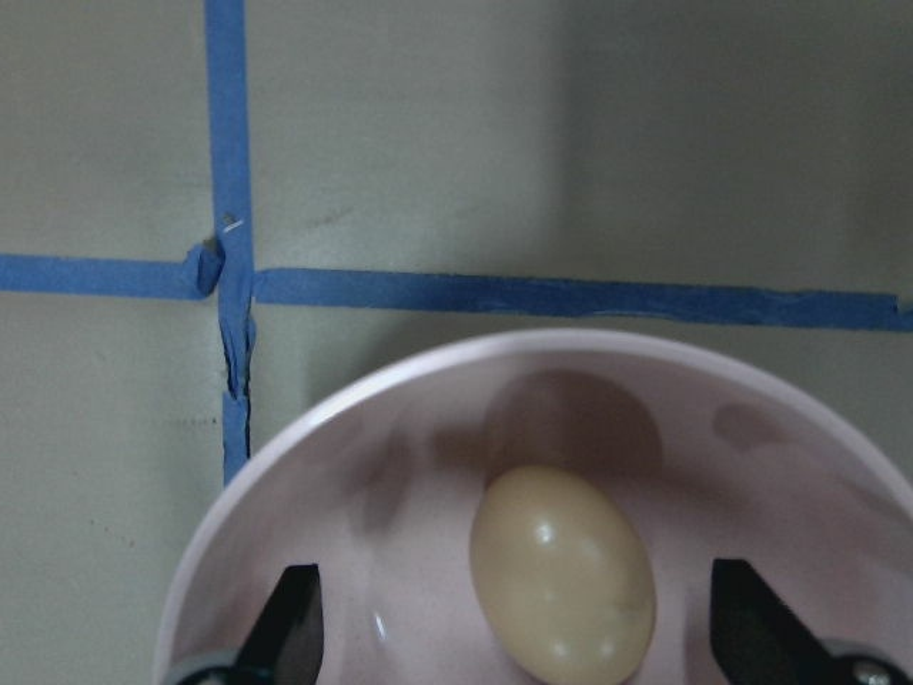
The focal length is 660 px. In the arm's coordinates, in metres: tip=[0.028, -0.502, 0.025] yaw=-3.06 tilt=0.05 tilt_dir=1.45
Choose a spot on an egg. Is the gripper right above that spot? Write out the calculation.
Egg: pixel (559, 562)
Where the gripper would land: (511, 582)
Error right in the picture ≈ 0.011 m
Error up in the picture ≈ 0.008 m
Picture right, in the arm's axes = (cos(yaw), sin(yaw)) = (cos(-3.06), sin(-3.06)) = (-0.997, -0.082)
Picture up, in the arm's axes = (-sin(yaw), cos(yaw)) = (0.082, -0.997)
Move = error right · picture right + error up · picture up = 0.011 · (-0.997, -0.082) + 0.008 · (0.082, -0.997) = (-0.010, -0.009) m
Target = tip + move = (0.028, -0.502) + (-0.010, -0.009) = (0.018, -0.511) m
Length of the move = √((-0.010)² + (-0.009)²) = 0.013 m
Lined up (within 0.02 m)? 0.013 < 0.02, so yes
